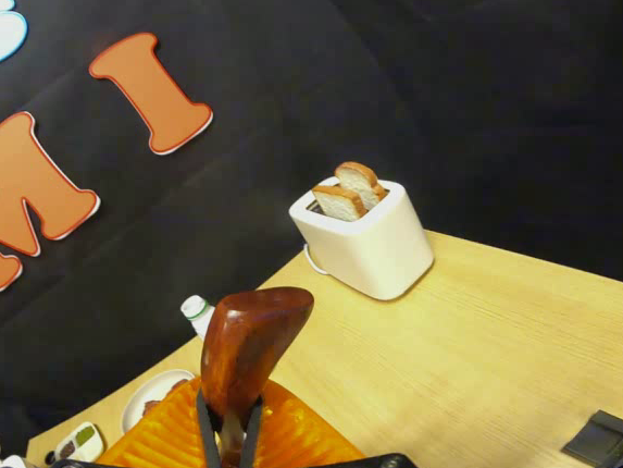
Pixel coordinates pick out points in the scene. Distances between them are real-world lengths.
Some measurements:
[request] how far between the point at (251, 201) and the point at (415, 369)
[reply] Just about 565 mm.
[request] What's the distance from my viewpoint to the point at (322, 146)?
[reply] I'd say 860 mm.
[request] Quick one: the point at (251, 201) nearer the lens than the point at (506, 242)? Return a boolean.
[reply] True
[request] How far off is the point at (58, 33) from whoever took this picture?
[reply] Roughly 491 mm from the viewpoint.
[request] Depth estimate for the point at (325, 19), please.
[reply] 780 mm or so.
